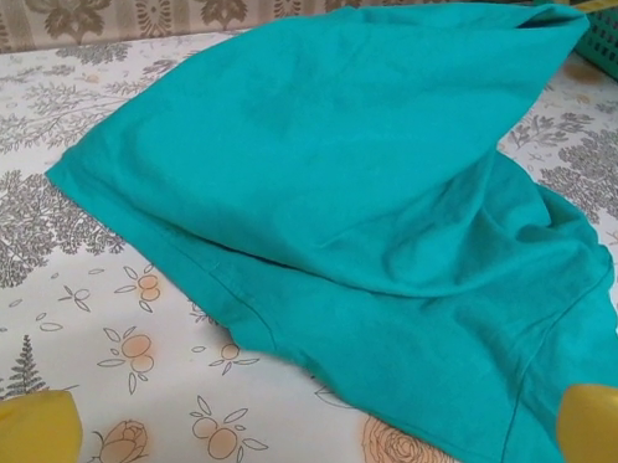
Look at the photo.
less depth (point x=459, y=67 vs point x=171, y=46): point x=459, y=67
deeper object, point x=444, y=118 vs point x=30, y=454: point x=444, y=118
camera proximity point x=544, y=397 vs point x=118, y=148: point x=544, y=397
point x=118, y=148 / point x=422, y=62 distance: 7.1 inches
